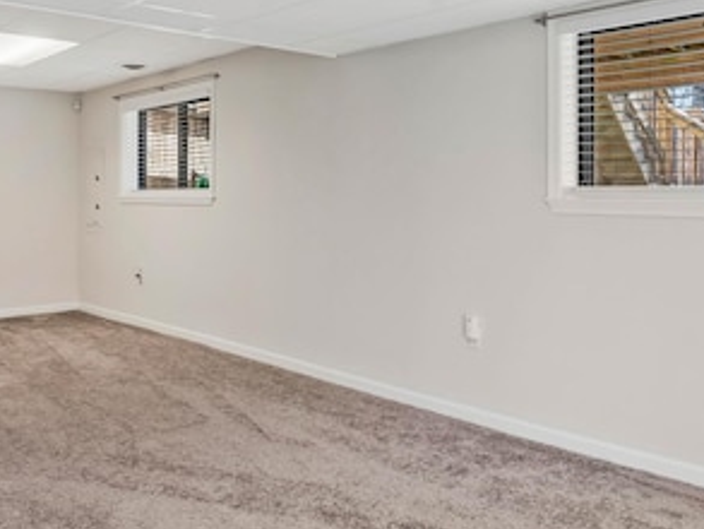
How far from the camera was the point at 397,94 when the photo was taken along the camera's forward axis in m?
4.46

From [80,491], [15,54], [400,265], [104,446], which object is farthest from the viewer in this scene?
[15,54]

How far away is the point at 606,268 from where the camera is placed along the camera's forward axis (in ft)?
12.0

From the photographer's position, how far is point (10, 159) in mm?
7085

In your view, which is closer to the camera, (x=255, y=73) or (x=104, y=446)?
(x=104, y=446)

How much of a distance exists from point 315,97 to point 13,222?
3803 millimetres

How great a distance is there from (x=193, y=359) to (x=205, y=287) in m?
0.67

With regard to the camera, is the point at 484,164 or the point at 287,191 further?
the point at 287,191

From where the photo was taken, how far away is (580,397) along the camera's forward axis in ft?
12.5

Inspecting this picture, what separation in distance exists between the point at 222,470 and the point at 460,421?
1412 mm

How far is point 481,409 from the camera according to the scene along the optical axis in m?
4.20

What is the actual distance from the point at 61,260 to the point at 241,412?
4.06 m

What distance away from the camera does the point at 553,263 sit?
12.6 feet

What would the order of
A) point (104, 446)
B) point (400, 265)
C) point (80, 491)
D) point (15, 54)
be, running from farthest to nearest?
point (15, 54)
point (400, 265)
point (104, 446)
point (80, 491)

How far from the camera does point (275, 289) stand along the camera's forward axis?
5.36 m

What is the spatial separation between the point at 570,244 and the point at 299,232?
197 cm

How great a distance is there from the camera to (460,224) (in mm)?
4215

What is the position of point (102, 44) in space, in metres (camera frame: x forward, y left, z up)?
(4.93, 1.67, 1.47)

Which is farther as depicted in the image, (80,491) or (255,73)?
(255,73)

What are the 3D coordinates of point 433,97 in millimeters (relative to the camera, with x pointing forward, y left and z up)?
(4270, -446, 936)

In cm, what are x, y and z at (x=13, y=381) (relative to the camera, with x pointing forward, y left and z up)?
(489, 221, -75)

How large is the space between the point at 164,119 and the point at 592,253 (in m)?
4.34

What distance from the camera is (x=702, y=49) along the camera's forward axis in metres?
3.37
